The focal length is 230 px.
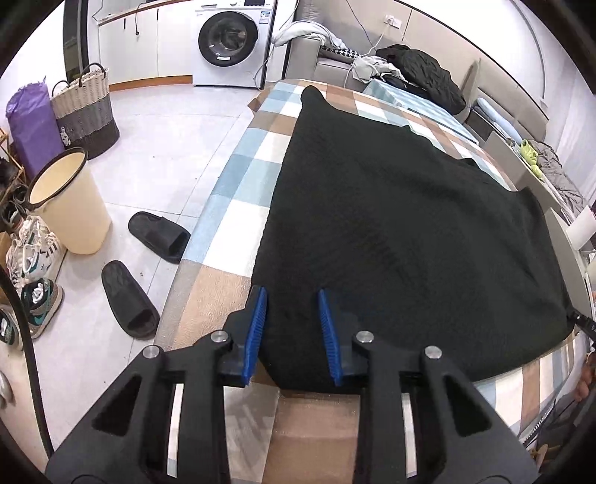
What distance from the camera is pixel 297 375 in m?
0.105

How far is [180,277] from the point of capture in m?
0.142

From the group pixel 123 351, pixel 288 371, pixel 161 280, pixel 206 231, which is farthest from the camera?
pixel 161 280

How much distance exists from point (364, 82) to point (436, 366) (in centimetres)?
175.6

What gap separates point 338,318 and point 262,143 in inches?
8.98

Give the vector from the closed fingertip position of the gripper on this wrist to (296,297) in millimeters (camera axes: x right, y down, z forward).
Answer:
(2, 2, 3)

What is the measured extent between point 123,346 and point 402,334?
772 mm

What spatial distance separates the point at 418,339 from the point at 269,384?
0.102m

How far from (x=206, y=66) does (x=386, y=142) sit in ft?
7.352

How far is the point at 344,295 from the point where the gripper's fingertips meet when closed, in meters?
0.035

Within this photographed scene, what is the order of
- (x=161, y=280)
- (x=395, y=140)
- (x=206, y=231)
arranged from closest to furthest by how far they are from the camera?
1. (x=206, y=231)
2. (x=395, y=140)
3. (x=161, y=280)

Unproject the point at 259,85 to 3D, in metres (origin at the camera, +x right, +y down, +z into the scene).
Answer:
(-0.309, -1.391, 1.777)

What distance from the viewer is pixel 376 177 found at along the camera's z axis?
0.239 m

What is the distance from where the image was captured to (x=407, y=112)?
1.699ft

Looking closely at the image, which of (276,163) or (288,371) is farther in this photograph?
(276,163)

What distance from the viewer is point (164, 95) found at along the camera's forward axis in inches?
65.35

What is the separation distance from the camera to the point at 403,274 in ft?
0.533

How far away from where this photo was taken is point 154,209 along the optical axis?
0.867 m

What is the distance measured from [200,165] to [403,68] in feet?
5.356

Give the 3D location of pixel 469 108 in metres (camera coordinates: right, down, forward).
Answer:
(2.089, -1.508, 1.804)

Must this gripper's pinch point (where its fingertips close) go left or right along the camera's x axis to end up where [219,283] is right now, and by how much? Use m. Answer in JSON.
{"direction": "left", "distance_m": 0.049}

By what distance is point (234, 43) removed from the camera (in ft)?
4.747

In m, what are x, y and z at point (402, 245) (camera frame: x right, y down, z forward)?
(0.093, 0.008, 0.181)

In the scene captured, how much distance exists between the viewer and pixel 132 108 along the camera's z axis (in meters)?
1.467

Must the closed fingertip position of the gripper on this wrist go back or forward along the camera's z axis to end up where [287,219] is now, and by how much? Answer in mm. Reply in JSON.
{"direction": "forward", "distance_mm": 40}

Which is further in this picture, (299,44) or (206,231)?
(299,44)

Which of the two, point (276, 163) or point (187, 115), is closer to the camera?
point (276, 163)
